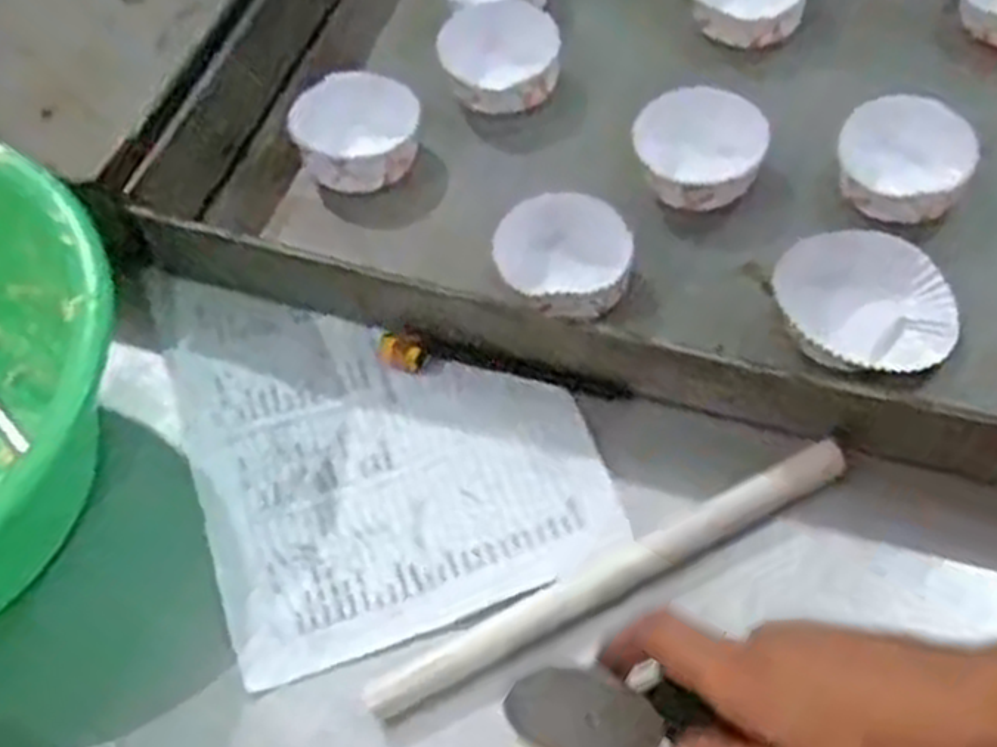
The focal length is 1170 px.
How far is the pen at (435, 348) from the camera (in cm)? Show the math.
Edges: (379, 349), (625, 385)
Actual size across the view ≈ 13.9 cm
Size in pixels = √((625 - 379)² + (385 - 349)²) = 249 px
Distance = focal length · actual size / size in pixels = 1170 · 13.9 / 249 = 65.3 cm
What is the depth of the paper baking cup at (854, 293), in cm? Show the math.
Edges: (775, 301), (956, 301)
Actual size across the view ≈ 10.0 cm
Size in pixels = 956 - 775 = 181 px
Distance = focal length · actual size / size in pixels = 1170 · 10.0 / 181 = 64.6 cm
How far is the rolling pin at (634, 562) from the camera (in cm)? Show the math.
Edges: (367, 709), (845, 453)
Actual size across the view ≈ 27.4 cm
Size in pixels = √((845 - 367)² + (709 - 453)²) = 542 px
Distance = focal length · actual size / size in pixels = 1170 · 27.4 / 542 = 59.1 cm
